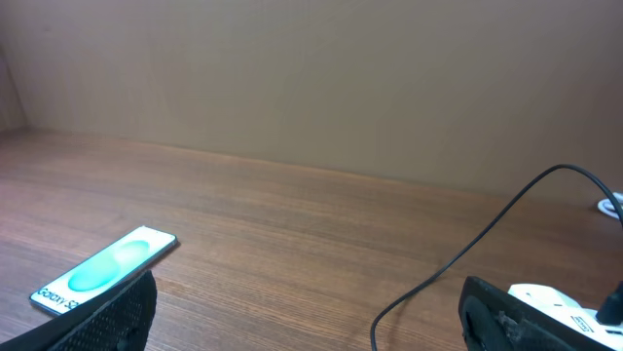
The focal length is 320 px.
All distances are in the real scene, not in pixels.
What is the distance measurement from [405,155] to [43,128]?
95.3cm

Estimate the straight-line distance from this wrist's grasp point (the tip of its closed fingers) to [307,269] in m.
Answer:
0.290

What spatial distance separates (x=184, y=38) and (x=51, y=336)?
682mm

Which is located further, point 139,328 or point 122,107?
point 122,107

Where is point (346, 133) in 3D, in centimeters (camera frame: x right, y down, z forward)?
(7.3, -8.0, 61.2)

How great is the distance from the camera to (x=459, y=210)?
511 millimetres

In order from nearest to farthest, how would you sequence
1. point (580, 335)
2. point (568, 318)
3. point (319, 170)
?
point (580, 335) < point (568, 318) < point (319, 170)

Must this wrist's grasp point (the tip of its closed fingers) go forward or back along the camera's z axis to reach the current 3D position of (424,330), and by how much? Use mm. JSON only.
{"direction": "forward", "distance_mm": 206}

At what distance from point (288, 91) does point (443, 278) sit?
0.424 metres

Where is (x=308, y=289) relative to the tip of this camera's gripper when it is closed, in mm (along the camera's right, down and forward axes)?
(0, 91, 252)

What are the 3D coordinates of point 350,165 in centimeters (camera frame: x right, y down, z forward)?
(8.5, -1.9, 63.5)

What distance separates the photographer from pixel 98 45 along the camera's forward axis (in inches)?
27.58

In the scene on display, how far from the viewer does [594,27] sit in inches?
17.35

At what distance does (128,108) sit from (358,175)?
1.860 ft

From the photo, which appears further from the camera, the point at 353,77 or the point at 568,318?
the point at 353,77

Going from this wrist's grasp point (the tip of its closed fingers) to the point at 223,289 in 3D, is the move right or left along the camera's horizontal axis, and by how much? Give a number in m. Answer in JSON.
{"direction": "left", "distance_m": 0.093}

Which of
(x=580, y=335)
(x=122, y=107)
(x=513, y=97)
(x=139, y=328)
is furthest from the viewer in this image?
(x=122, y=107)

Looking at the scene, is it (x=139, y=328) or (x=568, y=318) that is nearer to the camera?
(x=139, y=328)

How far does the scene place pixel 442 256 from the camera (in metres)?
0.401

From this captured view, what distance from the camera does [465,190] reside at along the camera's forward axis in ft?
1.884

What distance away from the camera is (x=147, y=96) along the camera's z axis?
2.354 feet

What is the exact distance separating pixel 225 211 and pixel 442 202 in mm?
359

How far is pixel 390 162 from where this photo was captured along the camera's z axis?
1.997 feet

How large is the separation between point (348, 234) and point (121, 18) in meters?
0.648

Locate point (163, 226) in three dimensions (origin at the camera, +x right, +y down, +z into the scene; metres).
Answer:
(-0.207, 0.074, 0.447)

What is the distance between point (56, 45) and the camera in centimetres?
73.5

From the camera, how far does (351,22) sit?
1.747ft
